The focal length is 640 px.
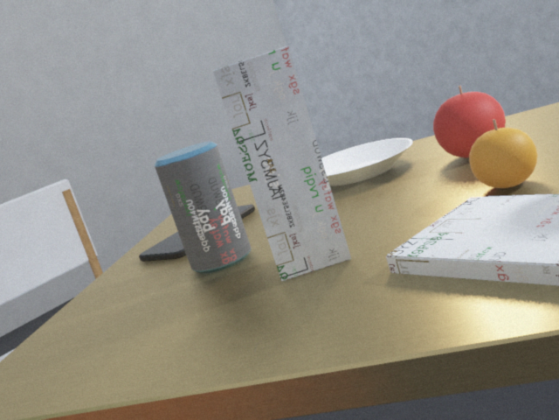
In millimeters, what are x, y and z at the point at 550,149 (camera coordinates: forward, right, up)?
(693, 291, 65)

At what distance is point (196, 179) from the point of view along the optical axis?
2.002 feet

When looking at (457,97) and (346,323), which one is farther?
(457,97)

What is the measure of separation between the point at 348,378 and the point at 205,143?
1.062 feet

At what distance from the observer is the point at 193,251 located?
63.3cm

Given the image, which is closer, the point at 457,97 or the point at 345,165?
the point at 457,97

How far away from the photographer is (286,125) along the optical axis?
20.57 inches

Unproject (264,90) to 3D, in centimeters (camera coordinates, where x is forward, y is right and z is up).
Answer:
(51.5, -1.2, 9.7)

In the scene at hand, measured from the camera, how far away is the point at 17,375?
52.6 cm

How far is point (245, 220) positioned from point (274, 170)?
28.4cm

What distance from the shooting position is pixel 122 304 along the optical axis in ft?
2.057

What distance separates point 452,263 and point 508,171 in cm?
17.6

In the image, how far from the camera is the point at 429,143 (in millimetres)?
913

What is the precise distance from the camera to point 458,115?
72.5 centimetres

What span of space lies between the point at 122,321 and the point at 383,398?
284 mm

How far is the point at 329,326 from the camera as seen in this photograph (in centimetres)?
43.7
